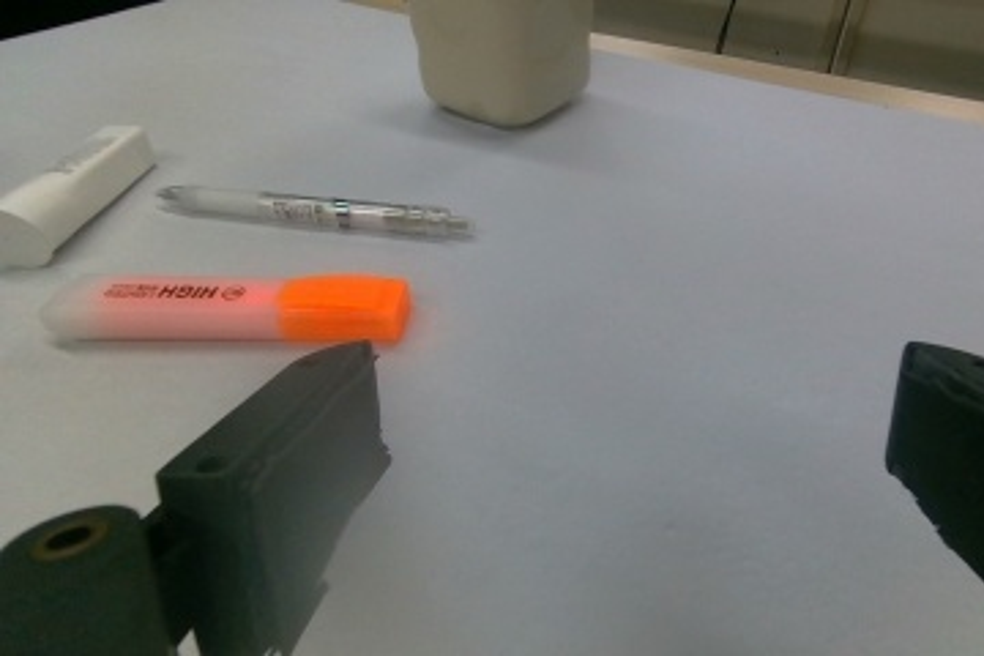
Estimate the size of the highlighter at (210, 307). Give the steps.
Actual size: about 12.5 cm
Opposite edges: (45, 307), (408, 307)
Size in pixels = 408 - 45 = 363 px
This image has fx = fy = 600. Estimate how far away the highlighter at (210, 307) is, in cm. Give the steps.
Distance = focal length * actual size / size in pixels = 600 * 12.5 / 363 = 20.7 cm
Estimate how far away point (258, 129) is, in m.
0.33
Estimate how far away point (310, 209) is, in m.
0.26
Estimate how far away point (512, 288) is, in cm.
22.9
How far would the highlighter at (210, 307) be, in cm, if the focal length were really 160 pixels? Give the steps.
Distance = focal length * actual size / size in pixels = 160 * 12.5 / 363 = 5.5 cm
